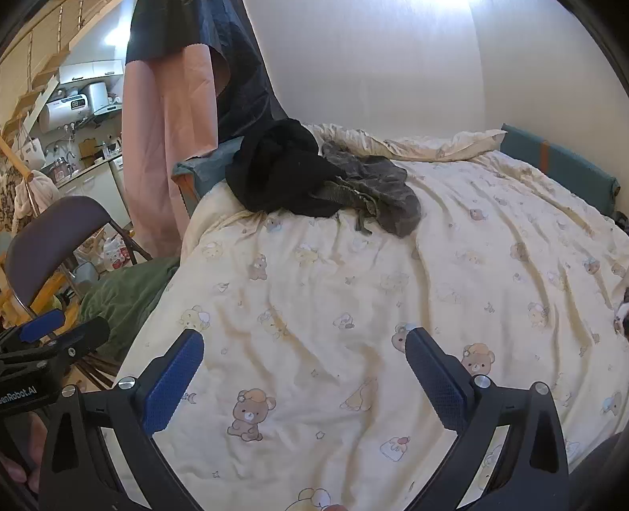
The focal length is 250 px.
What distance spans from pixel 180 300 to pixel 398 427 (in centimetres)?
38.4

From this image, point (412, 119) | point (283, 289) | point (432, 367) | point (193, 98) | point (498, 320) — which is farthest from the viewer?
point (412, 119)

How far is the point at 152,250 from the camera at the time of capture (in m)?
0.805

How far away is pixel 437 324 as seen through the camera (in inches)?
11.76

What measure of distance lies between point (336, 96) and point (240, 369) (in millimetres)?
1632

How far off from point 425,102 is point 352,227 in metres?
1.386

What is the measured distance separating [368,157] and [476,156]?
0.586m

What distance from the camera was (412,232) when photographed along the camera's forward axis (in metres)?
0.488

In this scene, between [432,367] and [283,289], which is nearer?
[432,367]

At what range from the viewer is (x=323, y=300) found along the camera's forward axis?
382 mm

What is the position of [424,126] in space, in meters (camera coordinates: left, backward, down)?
(-0.749, -1.377, -0.872)

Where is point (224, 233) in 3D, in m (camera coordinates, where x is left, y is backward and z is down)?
(0.207, -0.541, -0.053)

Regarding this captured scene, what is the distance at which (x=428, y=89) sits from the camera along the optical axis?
4.059ft

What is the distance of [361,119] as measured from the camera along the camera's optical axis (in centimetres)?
142.7

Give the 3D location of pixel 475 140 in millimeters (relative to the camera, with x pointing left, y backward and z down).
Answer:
(-775, -894, -555)

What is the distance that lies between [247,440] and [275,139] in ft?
2.112

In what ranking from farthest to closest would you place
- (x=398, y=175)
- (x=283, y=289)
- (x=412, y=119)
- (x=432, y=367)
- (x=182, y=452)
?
(x=412, y=119) → (x=398, y=175) → (x=283, y=289) → (x=182, y=452) → (x=432, y=367)

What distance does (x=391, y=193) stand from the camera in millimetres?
560

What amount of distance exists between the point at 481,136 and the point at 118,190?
123.40 inches

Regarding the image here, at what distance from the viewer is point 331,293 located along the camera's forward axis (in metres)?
0.393

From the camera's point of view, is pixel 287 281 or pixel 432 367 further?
pixel 287 281

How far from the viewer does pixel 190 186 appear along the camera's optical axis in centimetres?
54.1
